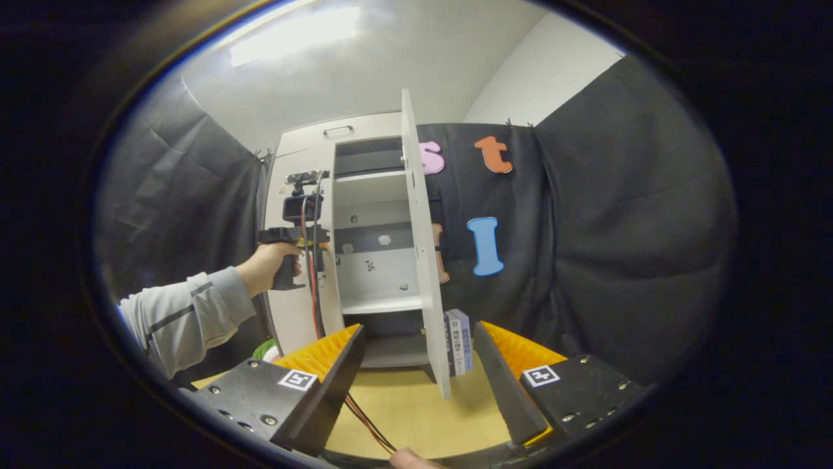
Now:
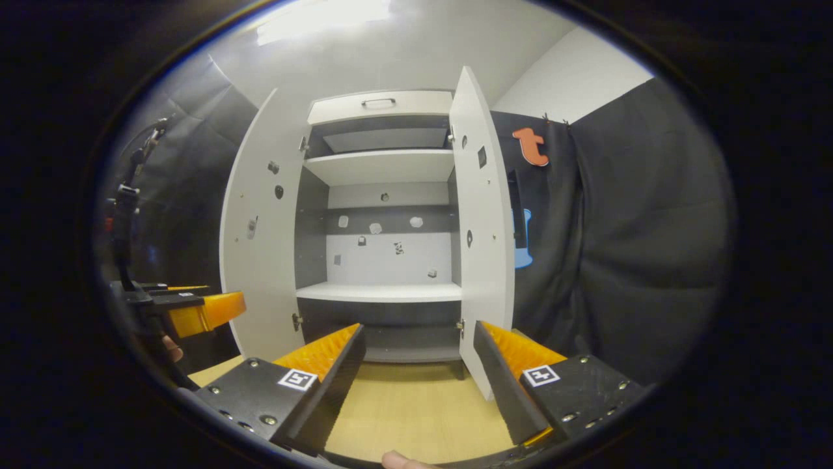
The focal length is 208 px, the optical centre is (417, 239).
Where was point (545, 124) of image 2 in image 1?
[508, 130]
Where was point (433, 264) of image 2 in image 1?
[403, 278]
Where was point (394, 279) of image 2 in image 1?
[369, 293]
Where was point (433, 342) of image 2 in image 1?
[405, 349]
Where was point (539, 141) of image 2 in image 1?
[502, 147]
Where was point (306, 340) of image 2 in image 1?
hidden
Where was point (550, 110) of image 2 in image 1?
[514, 115]
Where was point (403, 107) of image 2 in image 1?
[360, 133]
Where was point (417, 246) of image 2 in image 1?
[387, 262]
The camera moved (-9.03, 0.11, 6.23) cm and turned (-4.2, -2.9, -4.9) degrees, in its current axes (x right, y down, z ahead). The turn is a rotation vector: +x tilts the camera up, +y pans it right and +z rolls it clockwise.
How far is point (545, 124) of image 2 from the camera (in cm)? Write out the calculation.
Match in image 1: (508, 130)
Lens distortion: too large to triangulate
Depth by eye ≈ 92.4 cm
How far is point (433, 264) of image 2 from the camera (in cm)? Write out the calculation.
Match in image 1: (403, 278)
Lens distortion: small
Without the rotation = (403, 278) rotated by (4.2, 2.9, 4.9) degrees = (411, 261)
Parallax in x = 411 - 433 = -22 px
Pixels from centre = 411 - 417 = -6 px
Depth = (focal length × move right - pixels from centre × move ahead) / parallax = (208 × (-9.03) - (-6) × 6.23) / (-22) = (-1878.24 - (-37.38)) / (-22) = -1840.86 / (-22) = 83.7 cm
